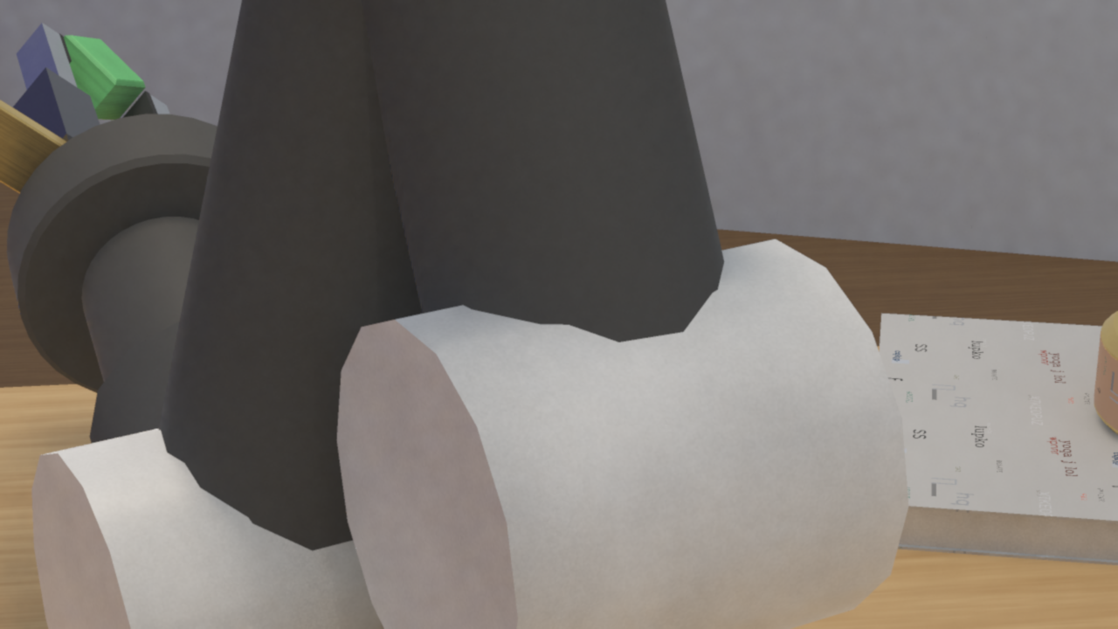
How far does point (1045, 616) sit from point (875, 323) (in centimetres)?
194.7

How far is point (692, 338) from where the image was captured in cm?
42.5

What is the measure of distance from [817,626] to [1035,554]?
89 mm

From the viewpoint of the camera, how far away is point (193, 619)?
1.532ft

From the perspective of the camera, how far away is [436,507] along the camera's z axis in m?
0.422

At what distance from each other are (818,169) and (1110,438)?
210.4 cm

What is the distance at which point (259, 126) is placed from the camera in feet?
1.498

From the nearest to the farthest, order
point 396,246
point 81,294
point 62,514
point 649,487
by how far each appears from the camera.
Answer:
point 649,487, point 396,246, point 62,514, point 81,294

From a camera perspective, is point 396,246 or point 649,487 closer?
point 649,487

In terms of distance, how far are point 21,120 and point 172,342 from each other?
11.1 cm

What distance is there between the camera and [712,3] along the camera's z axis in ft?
9.177

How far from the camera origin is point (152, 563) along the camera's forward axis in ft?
1.532

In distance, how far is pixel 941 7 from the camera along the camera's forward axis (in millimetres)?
2728

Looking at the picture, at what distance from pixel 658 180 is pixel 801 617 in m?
0.098

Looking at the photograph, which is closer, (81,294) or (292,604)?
(292,604)

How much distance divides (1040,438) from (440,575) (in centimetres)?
38.8

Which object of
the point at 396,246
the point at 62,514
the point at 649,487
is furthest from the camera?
the point at 62,514

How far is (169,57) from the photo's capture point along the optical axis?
3012mm

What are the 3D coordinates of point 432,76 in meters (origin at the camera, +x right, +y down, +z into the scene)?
(-0.025, -0.047, 0.426)

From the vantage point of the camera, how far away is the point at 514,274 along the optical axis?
0.422 meters

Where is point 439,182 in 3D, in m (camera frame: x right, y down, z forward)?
(-0.024, -0.026, 0.428)

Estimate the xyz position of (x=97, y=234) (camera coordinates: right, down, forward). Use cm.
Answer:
(-13.1, -2.3, 61.3)
